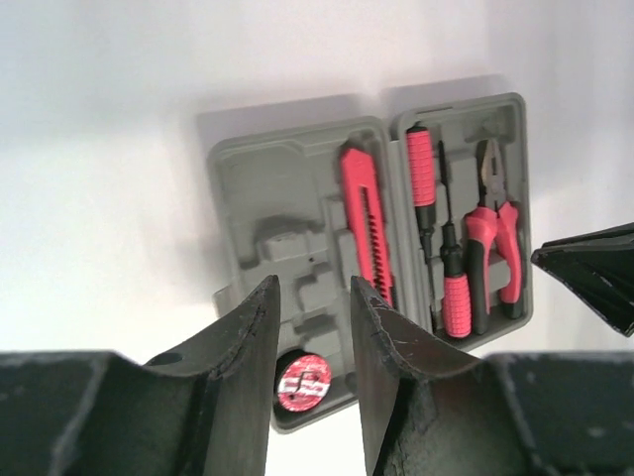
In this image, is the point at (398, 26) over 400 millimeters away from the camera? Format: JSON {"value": false}
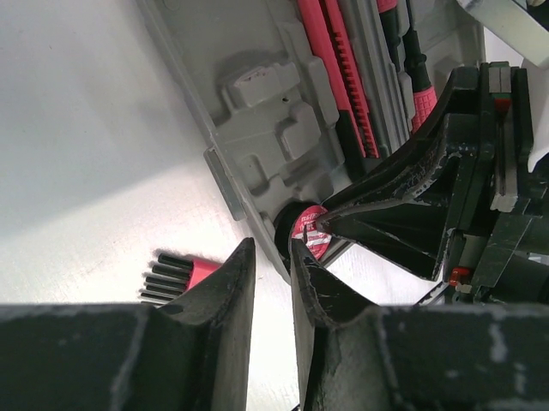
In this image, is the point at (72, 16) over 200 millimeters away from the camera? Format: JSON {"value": false}
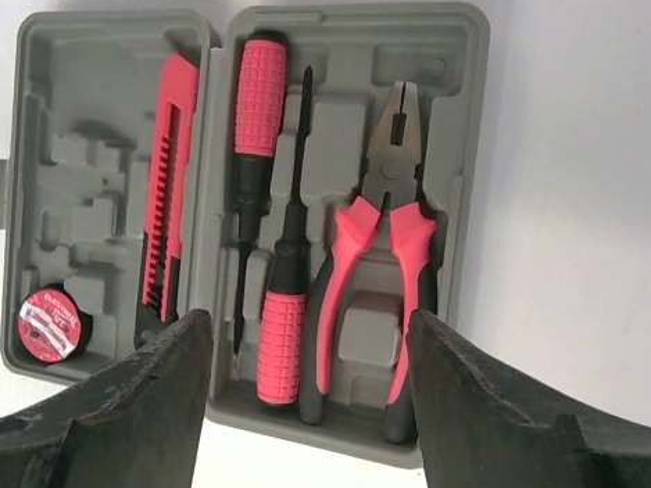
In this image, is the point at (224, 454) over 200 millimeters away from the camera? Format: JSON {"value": true}
